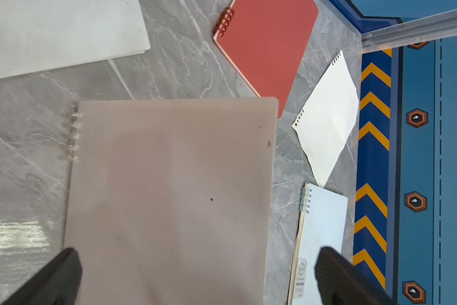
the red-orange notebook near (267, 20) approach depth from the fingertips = 37.9 cm
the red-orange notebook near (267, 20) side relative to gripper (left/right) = right
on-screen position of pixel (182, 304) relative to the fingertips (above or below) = below
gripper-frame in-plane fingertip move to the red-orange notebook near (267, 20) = 11.4 cm right, 4.1 cm up
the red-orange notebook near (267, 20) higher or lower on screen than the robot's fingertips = higher
